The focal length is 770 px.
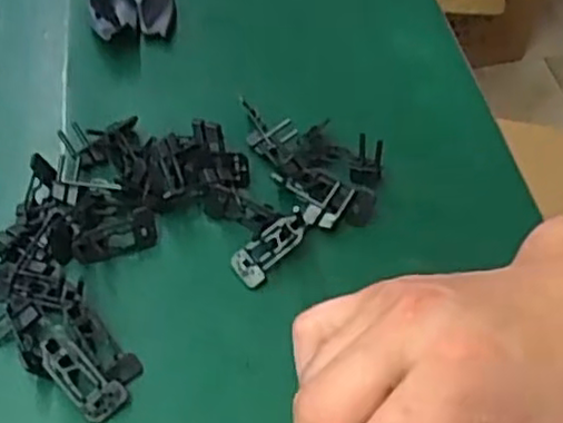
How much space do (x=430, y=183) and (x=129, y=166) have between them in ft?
0.531

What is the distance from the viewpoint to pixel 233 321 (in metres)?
0.361

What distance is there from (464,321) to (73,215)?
0.667 ft

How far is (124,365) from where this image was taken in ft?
1.098

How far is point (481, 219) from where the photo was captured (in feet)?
1.340

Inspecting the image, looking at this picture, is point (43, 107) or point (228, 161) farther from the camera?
point (43, 107)

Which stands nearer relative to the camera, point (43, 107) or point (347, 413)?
point (347, 413)

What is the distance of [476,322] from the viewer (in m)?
0.275

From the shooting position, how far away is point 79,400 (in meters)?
0.321

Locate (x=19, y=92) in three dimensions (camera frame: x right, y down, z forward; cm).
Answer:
(-15.7, -7.1, 44.8)

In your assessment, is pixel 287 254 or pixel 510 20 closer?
pixel 287 254

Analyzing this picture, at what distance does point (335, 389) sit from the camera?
0.274 m

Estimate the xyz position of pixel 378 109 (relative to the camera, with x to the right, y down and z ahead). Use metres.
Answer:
(0.056, -0.059, 0.454)

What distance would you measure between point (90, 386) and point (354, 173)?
18.0 centimetres

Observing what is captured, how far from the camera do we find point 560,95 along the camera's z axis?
1487 millimetres

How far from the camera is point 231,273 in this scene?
0.377 meters

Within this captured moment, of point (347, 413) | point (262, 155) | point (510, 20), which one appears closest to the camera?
point (347, 413)

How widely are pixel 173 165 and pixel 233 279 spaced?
2.83 inches

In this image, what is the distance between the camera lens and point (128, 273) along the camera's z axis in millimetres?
371

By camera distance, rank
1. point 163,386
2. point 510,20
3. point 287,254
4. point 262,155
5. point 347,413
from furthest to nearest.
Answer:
point 510,20 > point 262,155 > point 287,254 > point 163,386 > point 347,413

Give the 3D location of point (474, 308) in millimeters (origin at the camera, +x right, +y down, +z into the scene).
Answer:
(69, 35, 280)

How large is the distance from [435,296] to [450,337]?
2.2cm

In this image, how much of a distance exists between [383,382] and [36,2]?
0.355 m
